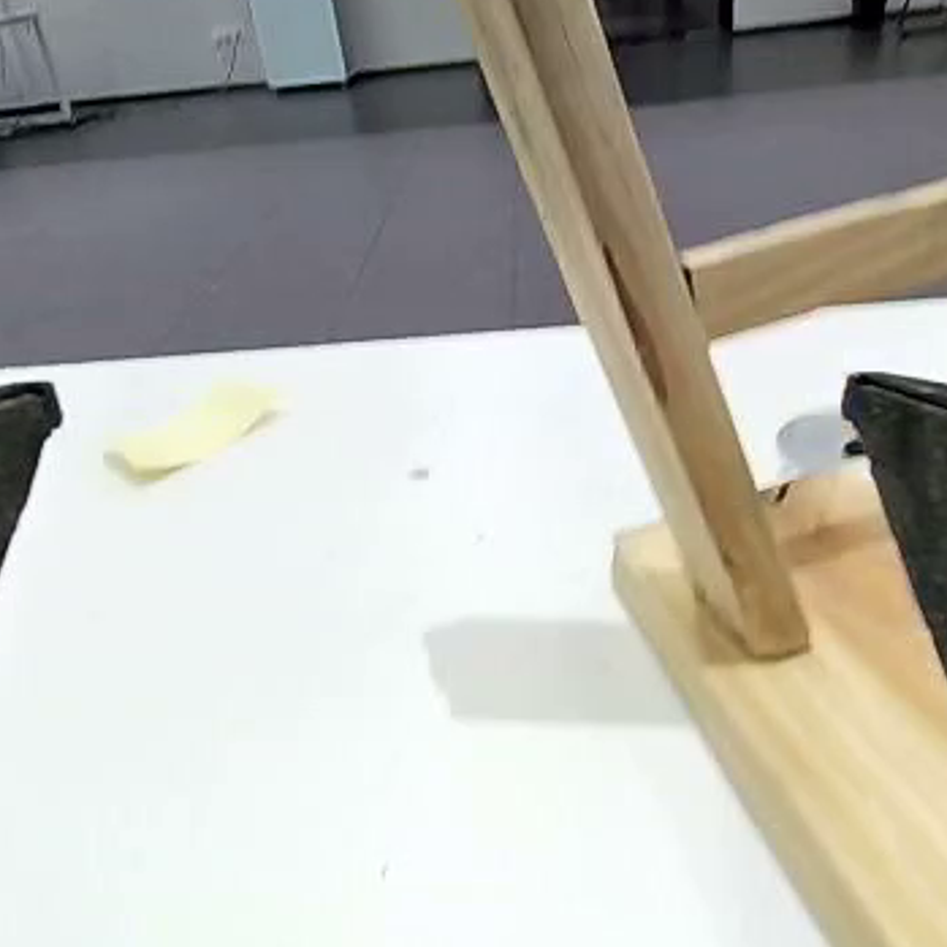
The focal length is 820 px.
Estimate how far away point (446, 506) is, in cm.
35.3
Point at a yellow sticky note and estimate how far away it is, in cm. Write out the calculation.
Position in the image: (229, 411)
Edge pixels: (125, 469), (268, 390)
Apparent size = sqrt((268 - 125)**2 + (469 - 390)**2) = 163 px
Real size ~ 8.4 cm
Distance from the camera = focal length * real size / apparent size = 820 * 8.4 / 163 = 42.3 cm
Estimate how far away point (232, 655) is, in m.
0.29
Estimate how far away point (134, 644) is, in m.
0.30
